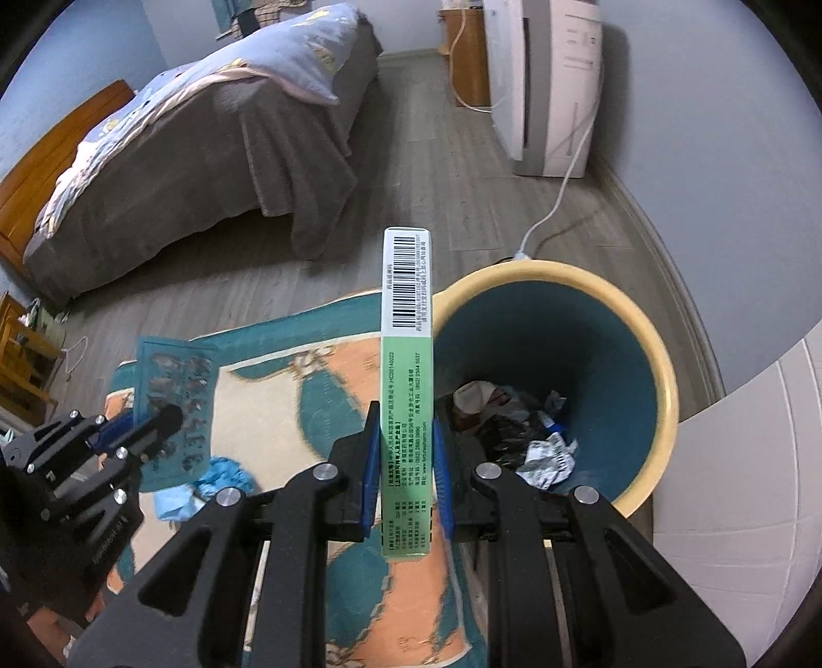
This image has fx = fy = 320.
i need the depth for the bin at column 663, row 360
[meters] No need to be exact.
Depth: 0.22 m.
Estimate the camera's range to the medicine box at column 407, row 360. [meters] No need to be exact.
About 0.11 m.
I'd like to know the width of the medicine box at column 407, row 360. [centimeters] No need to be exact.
About 2 cm across.
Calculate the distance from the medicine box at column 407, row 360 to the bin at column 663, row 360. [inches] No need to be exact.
I'd say 11 in.
